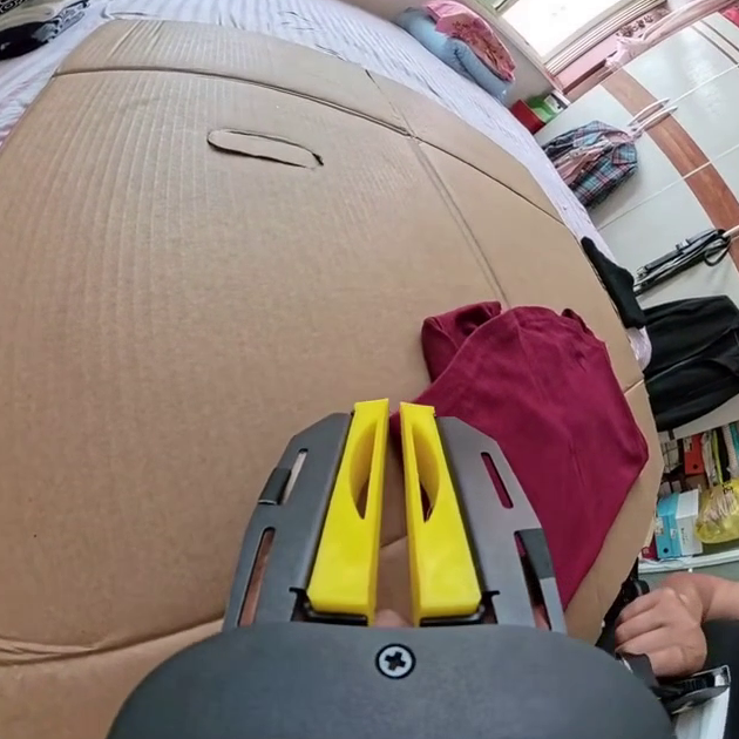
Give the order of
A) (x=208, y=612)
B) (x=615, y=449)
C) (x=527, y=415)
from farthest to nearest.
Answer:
(x=615, y=449), (x=527, y=415), (x=208, y=612)

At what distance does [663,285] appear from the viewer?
7.047ft

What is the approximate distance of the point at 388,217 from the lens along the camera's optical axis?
1.438ft

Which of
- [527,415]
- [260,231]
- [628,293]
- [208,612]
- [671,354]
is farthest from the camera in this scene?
[671,354]

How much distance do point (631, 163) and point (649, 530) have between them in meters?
3.21

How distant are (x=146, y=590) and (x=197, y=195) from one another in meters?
0.34

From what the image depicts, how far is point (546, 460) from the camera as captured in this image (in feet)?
1.22

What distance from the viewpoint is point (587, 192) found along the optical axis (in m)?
2.42

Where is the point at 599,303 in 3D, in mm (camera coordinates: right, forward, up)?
(781, 960, 247)

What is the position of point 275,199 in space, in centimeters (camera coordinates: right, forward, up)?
(-10.6, 34.0, 19.1)

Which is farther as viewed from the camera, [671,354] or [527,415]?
[671,354]

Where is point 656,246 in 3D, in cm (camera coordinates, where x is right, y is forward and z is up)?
(250.8, 216.4, 117.7)

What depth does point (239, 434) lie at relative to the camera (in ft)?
0.74

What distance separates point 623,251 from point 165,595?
3.58 meters

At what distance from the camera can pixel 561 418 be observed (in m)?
0.43

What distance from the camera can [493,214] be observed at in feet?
2.22

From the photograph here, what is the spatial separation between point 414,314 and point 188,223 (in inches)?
10.10

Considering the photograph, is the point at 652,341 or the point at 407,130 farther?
the point at 652,341

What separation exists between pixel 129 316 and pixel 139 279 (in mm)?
35

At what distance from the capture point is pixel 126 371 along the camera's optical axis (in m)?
0.20

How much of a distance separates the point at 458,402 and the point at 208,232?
29.0cm

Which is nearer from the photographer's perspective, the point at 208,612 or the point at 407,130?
the point at 208,612

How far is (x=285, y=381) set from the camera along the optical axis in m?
0.26
